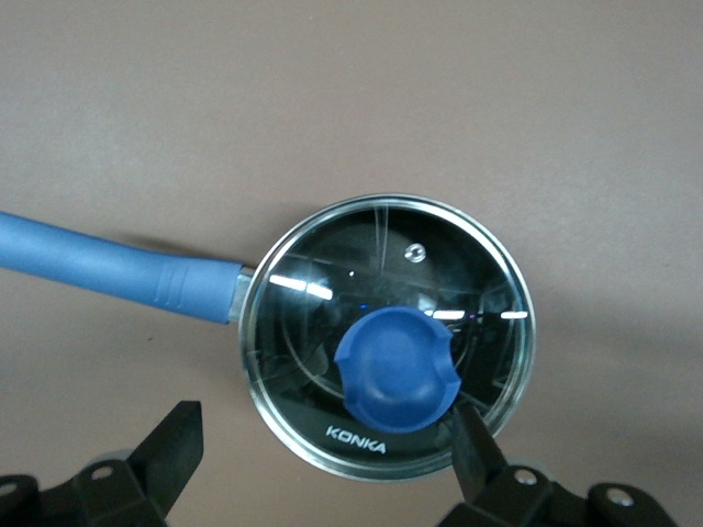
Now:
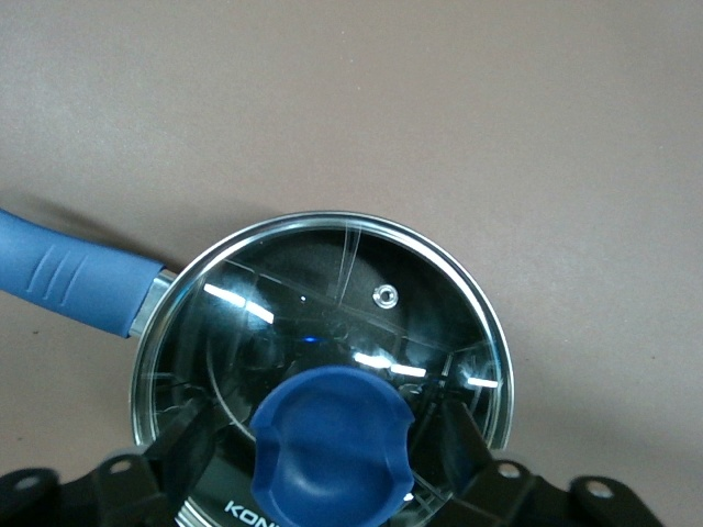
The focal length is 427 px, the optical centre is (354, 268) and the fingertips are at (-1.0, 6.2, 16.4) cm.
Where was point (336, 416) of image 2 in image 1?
[395, 342]
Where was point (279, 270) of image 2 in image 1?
[327, 253]
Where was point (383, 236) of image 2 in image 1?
[407, 208]
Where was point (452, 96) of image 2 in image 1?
[441, 76]
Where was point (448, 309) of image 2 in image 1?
[472, 258]
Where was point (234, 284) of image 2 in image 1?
[294, 272]
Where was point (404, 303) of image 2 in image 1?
[432, 257]
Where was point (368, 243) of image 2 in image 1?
[394, 215]
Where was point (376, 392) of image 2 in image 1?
[421, 321]
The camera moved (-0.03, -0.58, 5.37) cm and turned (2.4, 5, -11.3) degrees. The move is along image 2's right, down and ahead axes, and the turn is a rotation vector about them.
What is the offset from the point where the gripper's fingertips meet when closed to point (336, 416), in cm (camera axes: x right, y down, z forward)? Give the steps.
Match in image 1: (395, 342)
Lens distortion: small
Without the rotation = (395, 342) rotated by (-2.4, -5, 11.3) degrees = (341, 363)
Shift in y = 363 - 416 = -53 px
Pixels from centre = 363 - 268 = 95 px
Depth = (focal length · move down - pixels from centre · move ahead) / shift = (427 · (-0.58) - 95 · 5.37) / (-53) = (-247.66 - 510.15) / (-53) = -757.81 / (-53) = 14.3 cm
Right of the camera = (x - centre x) · depth / focal length = (336 - 354) · 14.3 / 427 = -0.6 cm
Down from the camera = (y - centre y) · depth / focal length = (416 - 268) · 14.3 / 427 = 5.0 cm
From the fingertips = (right, down, depth) - fingertips = (-0.6, 5.0, 14.3) - (-1.0, 6.2, 16.4) = (0.4, -1.2, -2.1) cm
Would closing now pinch that exact spot? maybe
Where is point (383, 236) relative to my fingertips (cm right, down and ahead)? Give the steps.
Match in image 1: (407, 208)
Lens distortion: small
Without the rotation = (407, 208) rotated by (-2.4, -5, 11.3) degrees = (378, 234)
Shift in x = 378 - 383 = -5 px, too small to triangulate
Estimated depth ≈ 19.0 cm
Right of the camera = (x - centre x) · depth / focal length = (383 - 354) · 19.0 / 427 = 1.3 cm
Down from the camera = (y - centre y) · depth / focal length = (236 - 268) · 19.0 / 427 = -1.4 cm
From the fingertips = (right, down, depth) - fingertips = (1.3, -1.4, 19.0) - (-1.0, 6.2, 16.4) = (2.3, -7.6, 2.6) cm
Would closing now pinch that exact spot? no
